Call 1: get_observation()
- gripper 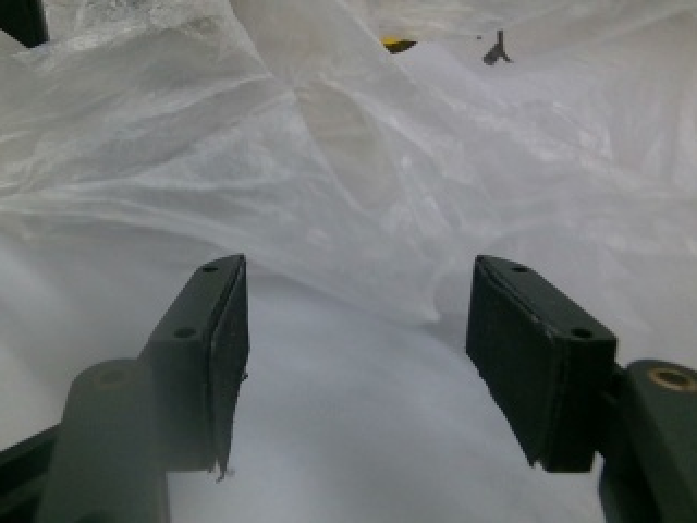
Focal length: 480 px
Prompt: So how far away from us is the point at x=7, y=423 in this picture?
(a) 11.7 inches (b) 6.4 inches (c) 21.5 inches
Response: (b)

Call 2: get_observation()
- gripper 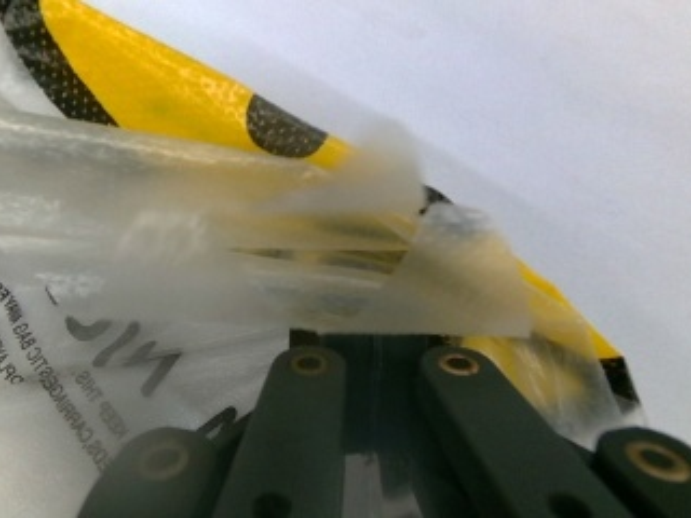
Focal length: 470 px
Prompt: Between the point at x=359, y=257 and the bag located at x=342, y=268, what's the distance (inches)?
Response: 0.2 inches.

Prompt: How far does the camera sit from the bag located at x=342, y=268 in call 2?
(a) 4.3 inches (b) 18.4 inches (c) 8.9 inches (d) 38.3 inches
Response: (a)

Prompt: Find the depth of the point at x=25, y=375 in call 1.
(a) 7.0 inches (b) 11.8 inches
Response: (a)

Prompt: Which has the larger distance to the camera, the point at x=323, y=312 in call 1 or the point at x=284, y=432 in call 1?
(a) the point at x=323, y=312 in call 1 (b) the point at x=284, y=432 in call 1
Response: (a)

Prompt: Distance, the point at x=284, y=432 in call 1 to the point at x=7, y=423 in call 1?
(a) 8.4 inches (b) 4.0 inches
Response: (b)

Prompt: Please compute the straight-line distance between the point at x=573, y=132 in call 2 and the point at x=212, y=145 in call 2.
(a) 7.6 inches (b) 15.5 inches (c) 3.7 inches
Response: (c)

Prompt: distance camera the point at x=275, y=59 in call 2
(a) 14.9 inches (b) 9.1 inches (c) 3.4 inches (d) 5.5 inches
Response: (d)

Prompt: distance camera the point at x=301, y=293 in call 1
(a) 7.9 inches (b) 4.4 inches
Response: (a)

